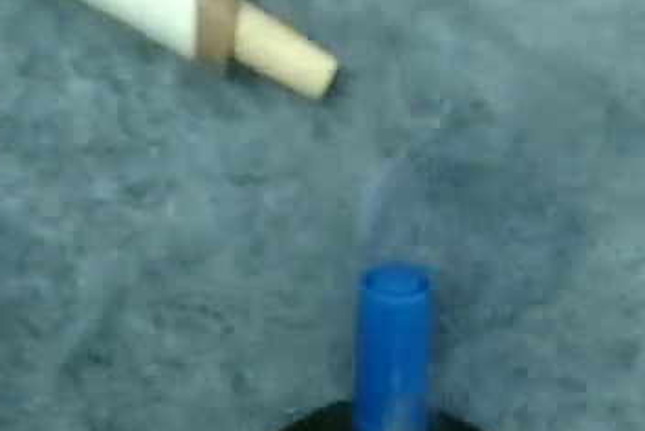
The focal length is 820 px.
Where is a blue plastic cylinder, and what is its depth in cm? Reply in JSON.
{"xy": [394, 332], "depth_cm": 10.8}
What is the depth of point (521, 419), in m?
0.128
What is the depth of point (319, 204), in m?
0.108
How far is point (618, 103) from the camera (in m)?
0.096
